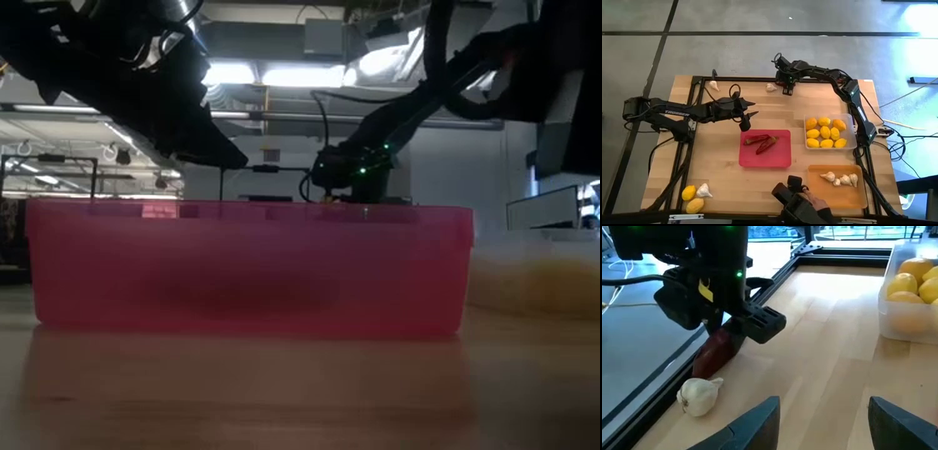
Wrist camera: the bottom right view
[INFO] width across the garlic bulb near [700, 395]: 4.8 cm
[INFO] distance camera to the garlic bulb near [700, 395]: 29.4 cm
